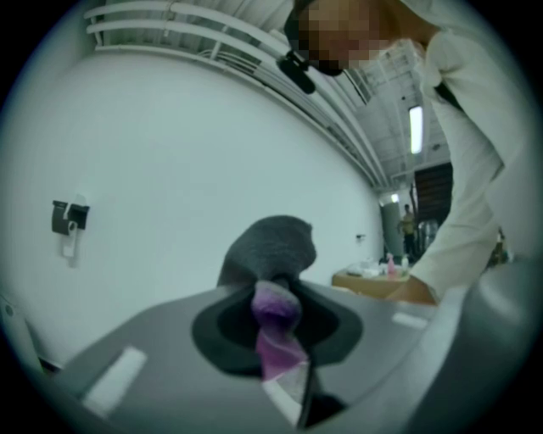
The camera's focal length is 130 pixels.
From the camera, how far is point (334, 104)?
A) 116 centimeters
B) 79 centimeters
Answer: A
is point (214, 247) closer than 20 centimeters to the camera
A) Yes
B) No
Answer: B
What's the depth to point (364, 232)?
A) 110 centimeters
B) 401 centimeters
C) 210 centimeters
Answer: C
